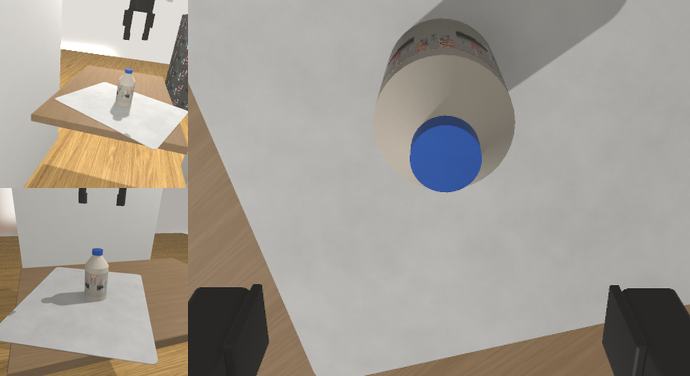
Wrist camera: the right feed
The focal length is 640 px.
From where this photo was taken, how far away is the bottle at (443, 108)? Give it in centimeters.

27.8 cm.

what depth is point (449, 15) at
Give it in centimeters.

It's 38.6 cm away.

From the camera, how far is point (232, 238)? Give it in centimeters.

About 44.9 cm.

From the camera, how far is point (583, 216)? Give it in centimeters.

44.1 cm, roughly.

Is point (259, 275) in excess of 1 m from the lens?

no

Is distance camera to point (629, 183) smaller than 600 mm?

yes

